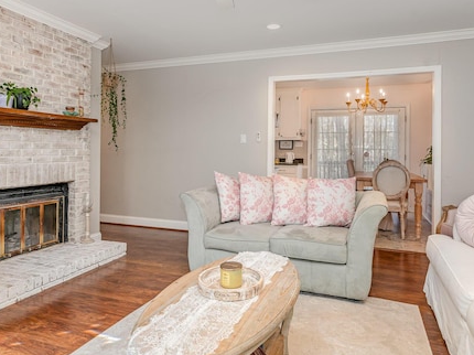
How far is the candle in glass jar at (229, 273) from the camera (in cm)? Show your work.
Edges: (231, 261), (231, 289)
True size: about 13.4 cm
Size in pixels = 289 - 261 = 28 px
Focal length: about 350 px
Depth = focal length * true size / size in pixels = 350 * 13.4 / 28 = 167.5 cm
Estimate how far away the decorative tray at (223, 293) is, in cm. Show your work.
Edges: (197, 282), (262, 285)
True size: about 31.0 cm
Size in pixels = sqrt((262 - 197)^2 + (285 - 282)^2) = 65 px
Depth = focal length * true size / size in pixels = 350 * 31.0 / 65 = 166.9 cm
